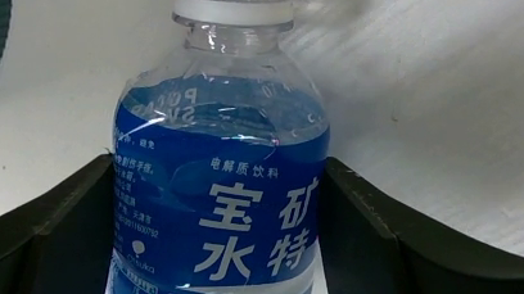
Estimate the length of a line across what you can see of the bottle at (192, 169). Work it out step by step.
Physical span ≈ 5.1 cm
Opposite edges: (114, 166), (319, 174)
Span in pixels = √((319 − 114)² + (174 − 166)²) = 205 px
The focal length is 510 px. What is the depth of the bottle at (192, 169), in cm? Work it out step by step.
Depth = focal length × physical span ÷ span in pixels = 510 × 5.1 ÷ 205 = 12.7 cm
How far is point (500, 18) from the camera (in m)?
0.134
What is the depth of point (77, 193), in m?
0.113
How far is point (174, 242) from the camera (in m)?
0.120
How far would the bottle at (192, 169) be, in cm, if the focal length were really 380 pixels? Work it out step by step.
Depth = focal length × physical span ÷ span in pixels = 380 × 5.1 ÷ 205 = 9.5 cm
